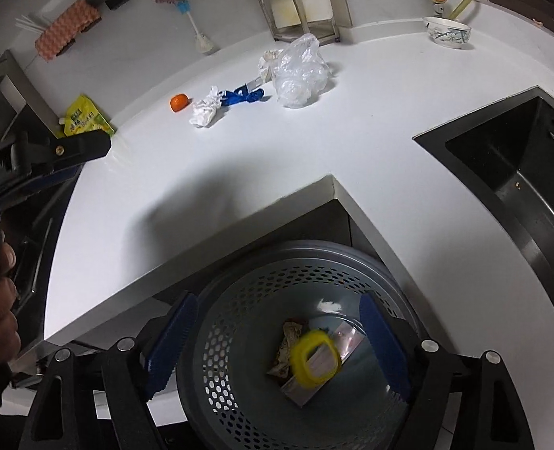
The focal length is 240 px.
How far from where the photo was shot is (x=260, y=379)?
34.8 centimetres

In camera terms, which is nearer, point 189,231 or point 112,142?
point 189,231

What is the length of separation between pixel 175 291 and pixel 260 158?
7.66 inches

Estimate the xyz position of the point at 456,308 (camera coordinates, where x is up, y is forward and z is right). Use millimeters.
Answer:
(-52, 119, 116)

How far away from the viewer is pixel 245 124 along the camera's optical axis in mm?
307

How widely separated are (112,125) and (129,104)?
8.1cm

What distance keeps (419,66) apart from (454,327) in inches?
15.30

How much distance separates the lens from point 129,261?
0.773ft

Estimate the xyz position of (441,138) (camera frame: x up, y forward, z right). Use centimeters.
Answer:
(9.0, 19.6, 16.6)

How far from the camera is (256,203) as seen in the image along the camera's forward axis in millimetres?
219

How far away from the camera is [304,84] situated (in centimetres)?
27.0

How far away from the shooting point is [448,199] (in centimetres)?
16.1

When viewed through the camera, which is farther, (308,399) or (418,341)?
(308,399)

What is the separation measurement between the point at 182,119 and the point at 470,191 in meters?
0.444

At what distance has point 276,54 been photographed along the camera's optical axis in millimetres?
357

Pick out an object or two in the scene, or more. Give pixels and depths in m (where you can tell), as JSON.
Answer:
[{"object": "grey perforated bin", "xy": [233, 366], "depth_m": 0.306}, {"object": "yellow ring lid", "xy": [316, 358]}]

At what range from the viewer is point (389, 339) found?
7.8 centimetres

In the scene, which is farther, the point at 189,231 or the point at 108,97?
the point at 108,97
